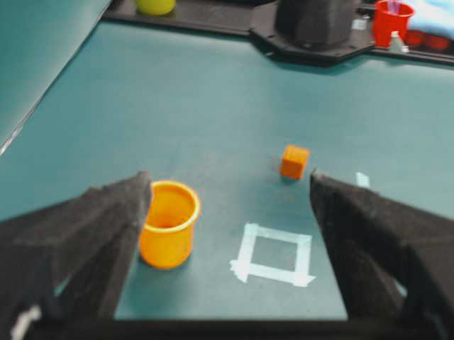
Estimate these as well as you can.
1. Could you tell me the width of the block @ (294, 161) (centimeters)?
about 2.7cm
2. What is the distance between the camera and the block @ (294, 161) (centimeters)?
about 49.7cm
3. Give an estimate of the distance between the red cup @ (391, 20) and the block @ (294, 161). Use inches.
about 16.4in
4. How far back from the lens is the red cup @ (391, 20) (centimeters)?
about 76.1cm
